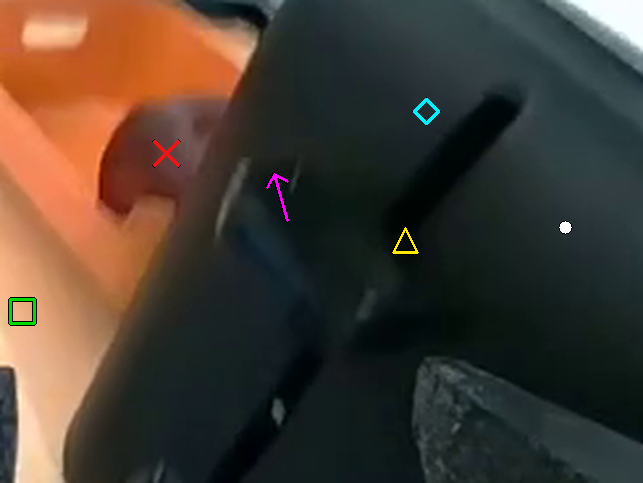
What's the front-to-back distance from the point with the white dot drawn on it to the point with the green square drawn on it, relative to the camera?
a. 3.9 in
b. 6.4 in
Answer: b. 6.4 in
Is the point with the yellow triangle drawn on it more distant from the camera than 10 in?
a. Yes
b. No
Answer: b. No
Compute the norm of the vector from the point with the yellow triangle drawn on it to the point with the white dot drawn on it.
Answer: 1.0 in
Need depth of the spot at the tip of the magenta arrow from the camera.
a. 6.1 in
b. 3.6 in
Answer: a. 6.1 in
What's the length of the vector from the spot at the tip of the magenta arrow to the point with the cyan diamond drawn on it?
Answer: 1.3 in
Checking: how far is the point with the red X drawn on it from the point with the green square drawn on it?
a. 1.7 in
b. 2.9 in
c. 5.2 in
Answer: b. 2.9 in
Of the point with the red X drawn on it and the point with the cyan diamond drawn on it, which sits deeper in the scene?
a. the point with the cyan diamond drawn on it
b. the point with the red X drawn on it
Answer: b. the point with the red X drawn on it
